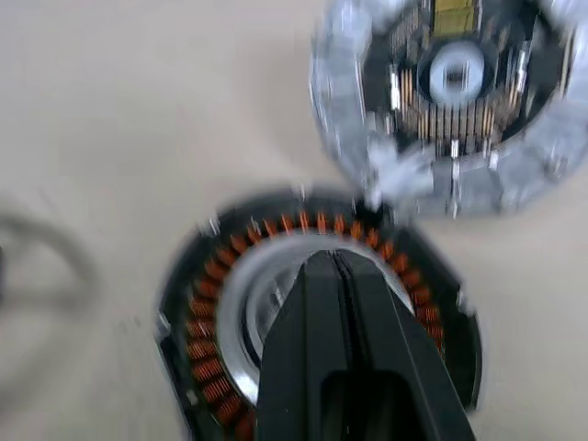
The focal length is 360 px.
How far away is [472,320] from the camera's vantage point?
10.7cm

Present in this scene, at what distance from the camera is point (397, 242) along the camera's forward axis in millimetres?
127

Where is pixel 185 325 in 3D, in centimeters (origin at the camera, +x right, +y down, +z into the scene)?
(-2.9, 3.0, 10.2)

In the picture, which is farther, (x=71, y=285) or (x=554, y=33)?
(x=71, y=285)

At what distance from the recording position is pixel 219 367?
3.86 inches

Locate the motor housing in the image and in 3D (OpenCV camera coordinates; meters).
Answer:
[207, 312], at (-0.024, 0.027, 0.105)

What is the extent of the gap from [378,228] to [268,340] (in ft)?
0.239

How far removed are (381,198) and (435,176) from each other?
1.9cm

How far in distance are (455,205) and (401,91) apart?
4.2 centimetres

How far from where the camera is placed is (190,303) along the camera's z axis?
10.5 cm

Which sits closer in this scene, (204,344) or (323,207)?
(204,344)

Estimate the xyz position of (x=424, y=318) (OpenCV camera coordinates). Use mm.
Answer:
(42, 31, 113)

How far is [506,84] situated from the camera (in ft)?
0.365

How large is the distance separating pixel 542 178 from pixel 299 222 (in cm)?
7.9

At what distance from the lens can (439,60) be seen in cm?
11.4

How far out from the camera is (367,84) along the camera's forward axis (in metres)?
0.119

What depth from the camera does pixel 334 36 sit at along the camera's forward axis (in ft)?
0.378
